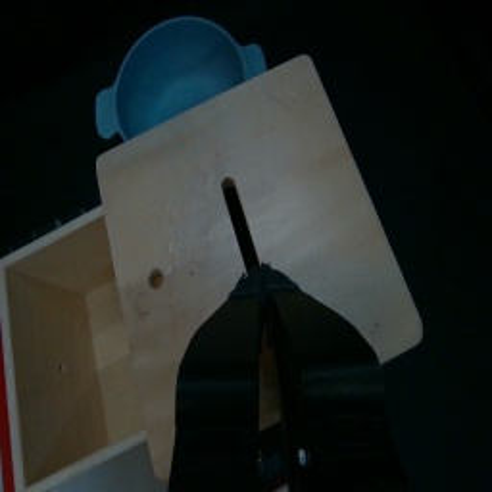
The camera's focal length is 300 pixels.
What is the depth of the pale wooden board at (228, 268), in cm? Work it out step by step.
Actual size ≈ 14.6 cm
Edges: (123, 313), (373, 207)
Apparent size = √((373 - 123)² + (313 - 207)²) = 272 px
Depth = focal length · actual size / apparent size = 300 · 14.6 / 272 = 16.1 cm
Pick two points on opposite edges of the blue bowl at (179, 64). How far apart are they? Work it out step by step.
Actual size ≈ 13.0 cm
Edges: (97, 104), (231, 37)
Apparent size = √((231 - 97)² + (104 - 37)²) = 150 px
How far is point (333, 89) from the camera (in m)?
0.309
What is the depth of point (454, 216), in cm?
26.7
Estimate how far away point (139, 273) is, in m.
0.172
